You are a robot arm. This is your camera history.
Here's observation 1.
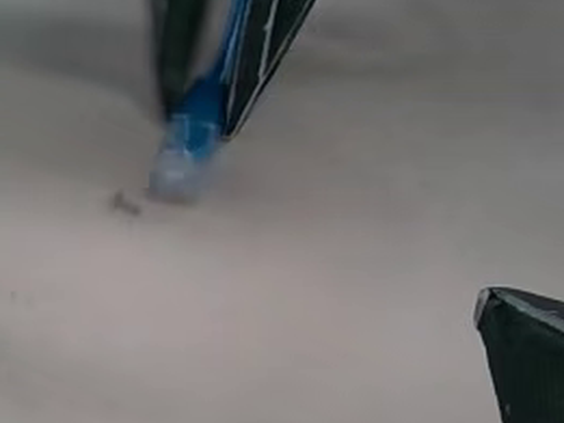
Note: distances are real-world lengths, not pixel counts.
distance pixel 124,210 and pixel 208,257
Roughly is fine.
A straight line from pixel 124,210 to pixel 208,257 would be 2 cm long.
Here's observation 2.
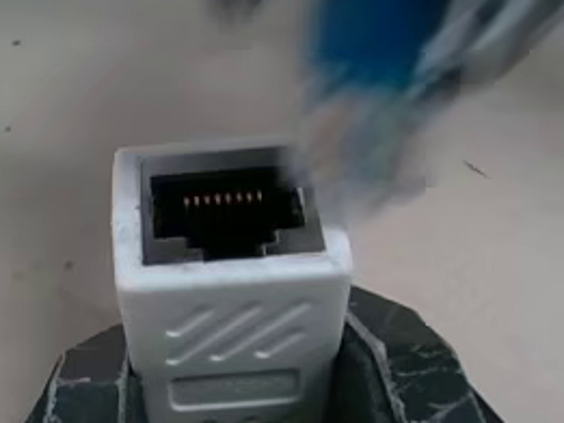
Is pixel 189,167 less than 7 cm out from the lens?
No
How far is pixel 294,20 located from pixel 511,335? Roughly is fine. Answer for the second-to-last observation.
Pixel 294,20 and pixel 511,335 sit about 11 cm from each other.
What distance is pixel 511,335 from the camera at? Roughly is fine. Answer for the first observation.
Looking through the camera, pixel 511,335 is about 10 cm away.
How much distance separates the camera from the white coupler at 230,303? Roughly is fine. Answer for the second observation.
Relative to the camera, the white coupler at 230,303 sits at a depth of 8 cm.
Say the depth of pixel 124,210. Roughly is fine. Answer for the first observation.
The camera depth at pixel 124,210 is 18 cm.
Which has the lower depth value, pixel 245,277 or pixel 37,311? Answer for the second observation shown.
Of pixel 245,277 and pixel 37,311, the lower depth value goes to pixel 245,277.
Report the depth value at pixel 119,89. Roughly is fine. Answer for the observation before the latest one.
The camera is separated from pixel 119,89 by 21 cm.
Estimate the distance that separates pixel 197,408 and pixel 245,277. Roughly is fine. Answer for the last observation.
A string stretched from pixel 197,408 to pixel 245,277 would measure 2 cm.
